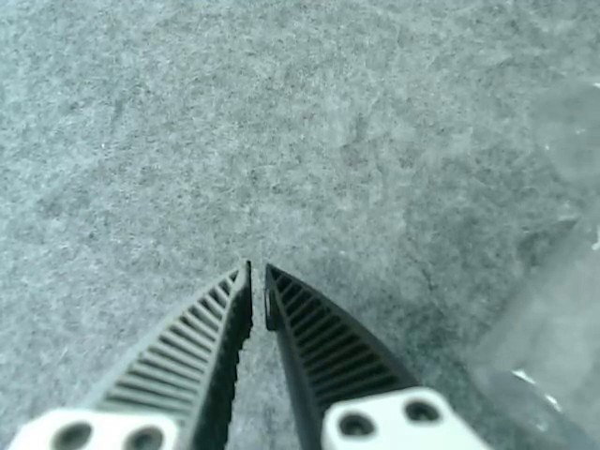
What distance separates the spot at [488, 22] from the camera?
Options: 13.1 inches | 7.0 inches
Answer: 7.0 inches
how far is it the spot at [517, 349] to the spot at [125, 116]
Options: 1.5 inches | 2.5 inches | 4.1 inches | 6.7 inches
Answer: 6.7 inches
Report the point-to-point distance between the spot at [71, 291] and the spot at [329, 30].
Options: 5.7 inches | 18.6 inches | 12.5 inches | 8.4 inches
Answer: 5.7 inches
I want to know how far the spot at [517, 349] is from the camera.
Options: 5.6 inches | 2.7 inches | 3.9 inches
Answer: 5.6 inches
